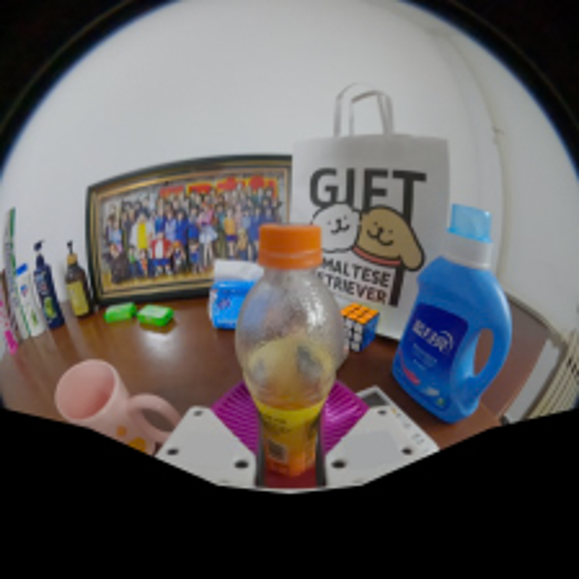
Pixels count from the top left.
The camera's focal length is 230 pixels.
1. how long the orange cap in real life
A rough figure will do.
25 mm
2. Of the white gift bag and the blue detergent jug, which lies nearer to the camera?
The blue detergent jug
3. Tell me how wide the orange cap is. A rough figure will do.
16 mm
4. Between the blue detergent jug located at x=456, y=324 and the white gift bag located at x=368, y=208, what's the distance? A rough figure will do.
230 mm
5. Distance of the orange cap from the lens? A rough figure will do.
85 mm
